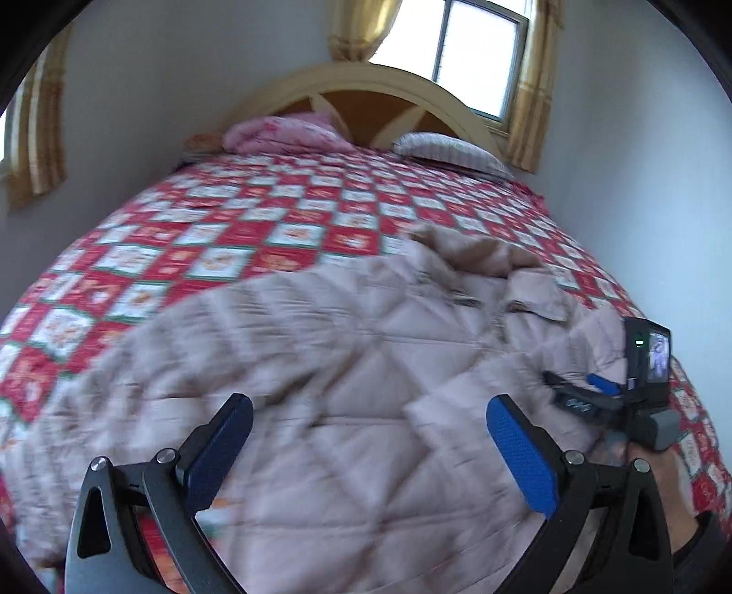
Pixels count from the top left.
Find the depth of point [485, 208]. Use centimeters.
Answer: approximately 78.2 centimetres
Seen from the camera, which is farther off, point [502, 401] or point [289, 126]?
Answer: point [289, 126]
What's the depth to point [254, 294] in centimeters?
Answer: approximately 27.8 centimetres
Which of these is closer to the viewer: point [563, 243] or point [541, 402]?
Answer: point [541, 402]
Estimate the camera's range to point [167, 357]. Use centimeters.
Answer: approximately 19.9 centimetres
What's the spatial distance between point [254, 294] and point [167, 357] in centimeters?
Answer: approximately 11.4 centimetres
